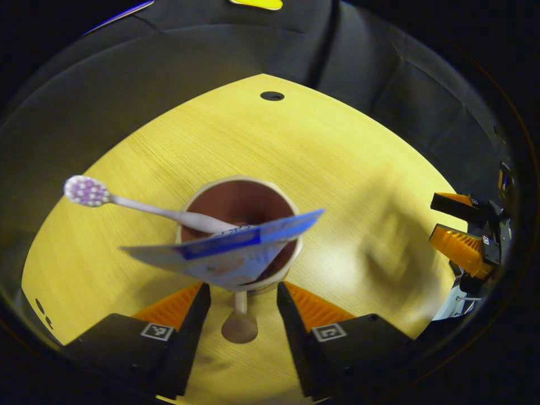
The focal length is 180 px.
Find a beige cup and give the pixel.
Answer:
(246, 205)

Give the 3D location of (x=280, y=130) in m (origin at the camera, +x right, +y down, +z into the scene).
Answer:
(0.023, -0.153, 0.313)

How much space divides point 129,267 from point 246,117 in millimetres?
361

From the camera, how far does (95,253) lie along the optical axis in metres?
0.171

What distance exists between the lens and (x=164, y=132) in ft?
0.925

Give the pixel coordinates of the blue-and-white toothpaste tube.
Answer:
[224,253]

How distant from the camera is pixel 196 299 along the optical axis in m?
0.100

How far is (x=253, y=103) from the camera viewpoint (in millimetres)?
343

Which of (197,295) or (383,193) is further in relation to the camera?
(383,193)

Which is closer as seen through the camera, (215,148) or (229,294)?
(229,294)

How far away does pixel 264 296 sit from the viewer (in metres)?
0.195

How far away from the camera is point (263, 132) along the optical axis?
305mm

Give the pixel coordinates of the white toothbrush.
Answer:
(150, 208)

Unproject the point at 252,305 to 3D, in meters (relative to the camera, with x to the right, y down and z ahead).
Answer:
(-0.017, 0.143, 0.187)

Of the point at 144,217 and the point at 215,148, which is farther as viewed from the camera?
the point at 215,148

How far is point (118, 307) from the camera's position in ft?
0.476

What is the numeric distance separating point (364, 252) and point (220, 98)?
0.449 m

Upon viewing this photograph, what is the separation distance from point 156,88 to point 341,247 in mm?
427

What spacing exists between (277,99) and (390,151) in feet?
0.973

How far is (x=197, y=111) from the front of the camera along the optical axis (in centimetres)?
31.4
